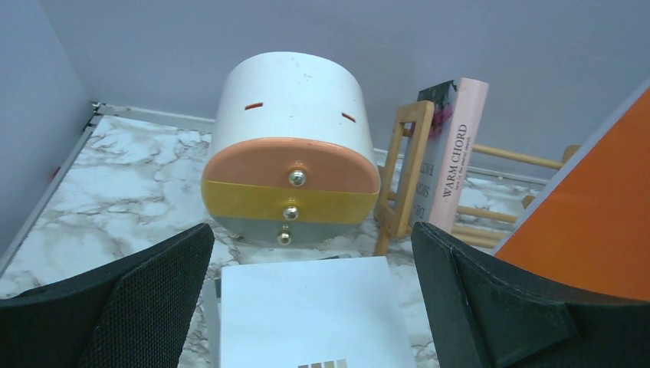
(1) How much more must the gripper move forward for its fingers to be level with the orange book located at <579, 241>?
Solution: 0.005 meters
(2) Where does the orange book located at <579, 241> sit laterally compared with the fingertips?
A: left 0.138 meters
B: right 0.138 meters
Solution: B
